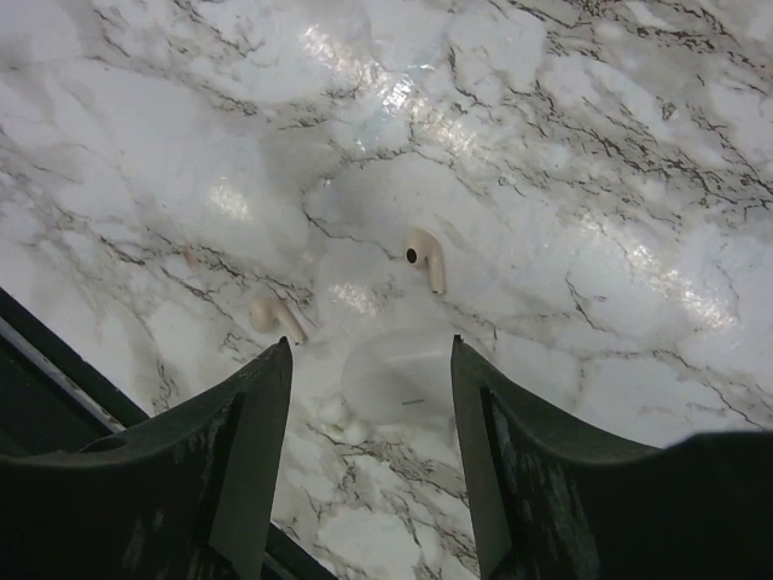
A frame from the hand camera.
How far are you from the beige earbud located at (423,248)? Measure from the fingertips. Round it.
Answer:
about 0.07 meters
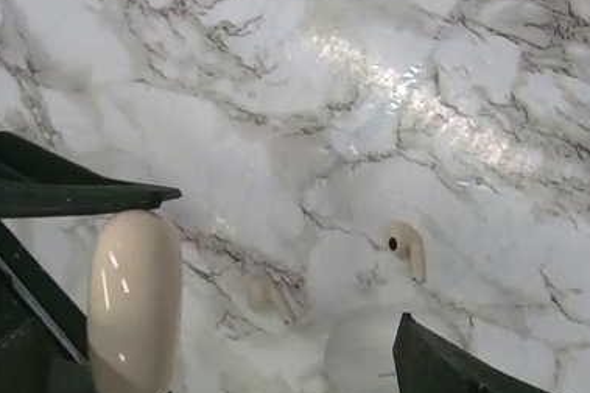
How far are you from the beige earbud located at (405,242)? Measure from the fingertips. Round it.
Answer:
about 0.18 meters
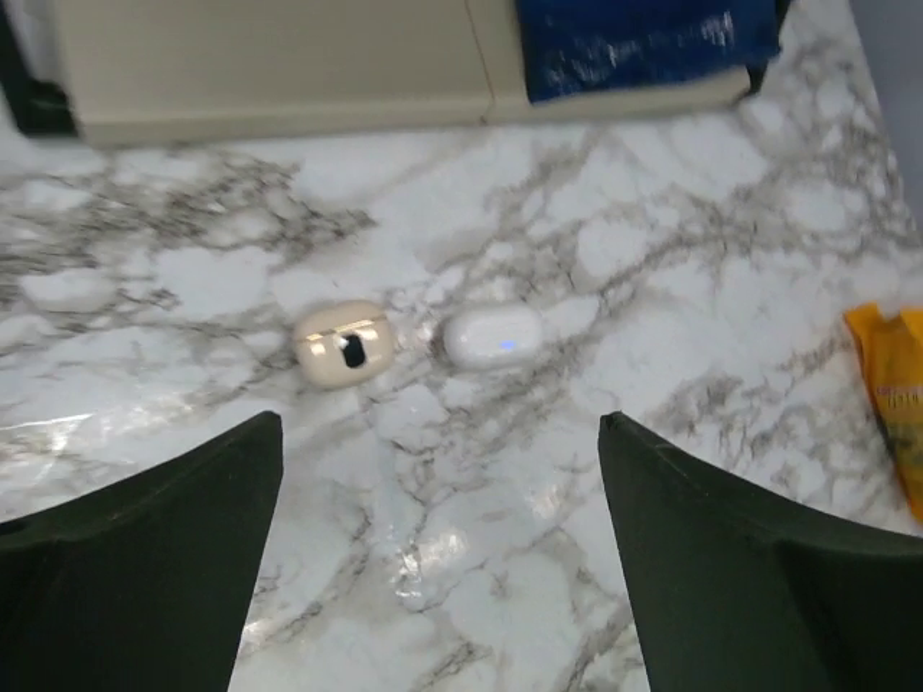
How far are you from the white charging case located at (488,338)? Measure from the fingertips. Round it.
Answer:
about 0.20 meters
